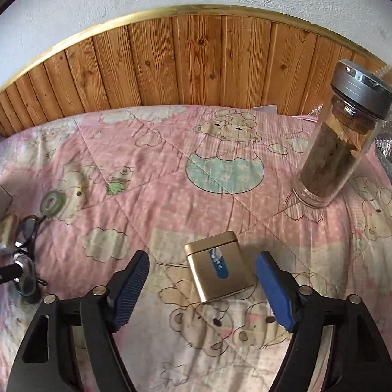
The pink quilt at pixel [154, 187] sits 24.4 cm from the camera.
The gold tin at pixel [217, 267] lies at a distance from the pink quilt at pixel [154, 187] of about 14.6 cm.
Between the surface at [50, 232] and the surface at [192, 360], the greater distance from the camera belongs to the surface at [50, 232].
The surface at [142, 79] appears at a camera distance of 34.0 cm.
